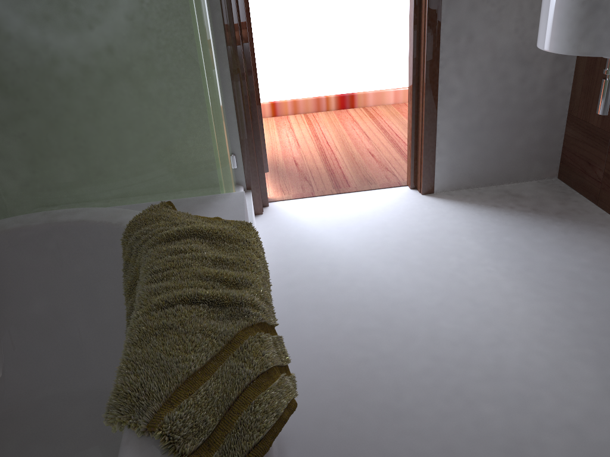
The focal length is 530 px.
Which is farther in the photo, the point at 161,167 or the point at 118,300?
the point at 161,167

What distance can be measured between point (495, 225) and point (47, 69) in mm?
1704

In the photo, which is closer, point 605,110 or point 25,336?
point 25,336

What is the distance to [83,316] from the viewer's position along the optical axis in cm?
143

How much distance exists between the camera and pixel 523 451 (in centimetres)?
122

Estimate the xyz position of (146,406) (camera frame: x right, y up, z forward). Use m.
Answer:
(-0.23, -0.25, 0.75)

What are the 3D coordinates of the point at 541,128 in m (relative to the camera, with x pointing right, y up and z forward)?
(1.07, 0.45, 2.40)

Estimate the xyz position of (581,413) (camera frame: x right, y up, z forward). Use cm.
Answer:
(68, -46, 130)

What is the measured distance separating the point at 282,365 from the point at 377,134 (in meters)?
2.47

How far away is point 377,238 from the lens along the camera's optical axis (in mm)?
2145

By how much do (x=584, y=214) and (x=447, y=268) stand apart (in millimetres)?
728

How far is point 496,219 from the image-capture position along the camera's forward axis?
2211mm

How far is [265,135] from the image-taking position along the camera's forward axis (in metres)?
3.44

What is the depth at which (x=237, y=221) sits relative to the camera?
1314mm

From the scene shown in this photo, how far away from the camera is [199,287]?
1017 mm

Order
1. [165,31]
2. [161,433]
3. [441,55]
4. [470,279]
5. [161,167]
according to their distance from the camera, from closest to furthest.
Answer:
[161,433] < [165,31] < [161,167] < [470,279] < [441,55]

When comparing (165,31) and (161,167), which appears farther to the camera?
(161,167)

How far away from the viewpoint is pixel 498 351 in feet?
4.97

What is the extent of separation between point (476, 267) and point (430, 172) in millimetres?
660

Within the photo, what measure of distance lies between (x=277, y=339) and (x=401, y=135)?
7.92 ft

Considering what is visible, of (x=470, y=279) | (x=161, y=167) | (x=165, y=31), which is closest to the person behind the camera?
(x=165, y=31)

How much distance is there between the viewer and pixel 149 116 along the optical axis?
1.43 meters

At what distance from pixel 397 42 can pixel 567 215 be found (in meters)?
2.00
